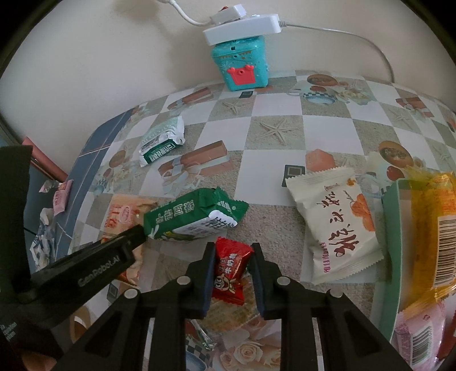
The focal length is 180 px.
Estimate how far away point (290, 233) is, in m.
0.134
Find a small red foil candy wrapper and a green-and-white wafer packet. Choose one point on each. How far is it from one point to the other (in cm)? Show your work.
Small red foil candy wrapper: pixel (230, 271), depth ≈ 10.1 cm
Green-and-white wafer packet: pixel (193, 217), depth ≈ 11.6 cm
Difference across the image ≈ 4.1 cm
Depth difference = 11.6 − 10.1 = 1.5 cm
Distance = √(difference across the image² + depth difference²) = √(4.1² + 1.5²) = 4.4 cm
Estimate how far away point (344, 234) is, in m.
0.102
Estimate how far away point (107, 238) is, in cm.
14.1
